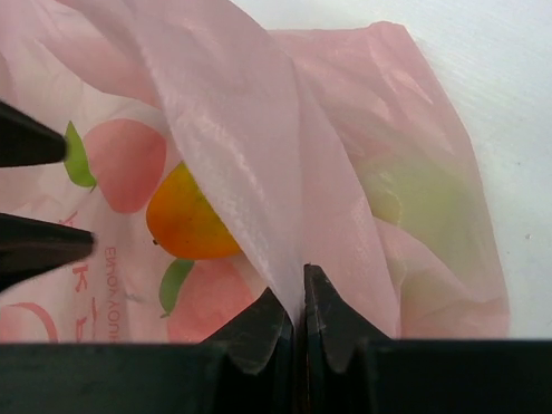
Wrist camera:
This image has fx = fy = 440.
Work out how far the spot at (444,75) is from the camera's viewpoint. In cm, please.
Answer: 27.4 cm.
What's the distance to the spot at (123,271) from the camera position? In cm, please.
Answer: The spot at (123,271) sits about 29.8 cm away.
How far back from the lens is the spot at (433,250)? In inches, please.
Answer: The spot at (433,250) sits about 9.3 in away.
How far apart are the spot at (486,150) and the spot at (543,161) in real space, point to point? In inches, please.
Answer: I'd say 1.3 in.
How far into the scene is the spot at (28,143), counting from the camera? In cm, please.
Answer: Depth: 18.2 cm.
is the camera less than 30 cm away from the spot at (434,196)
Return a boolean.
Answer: True
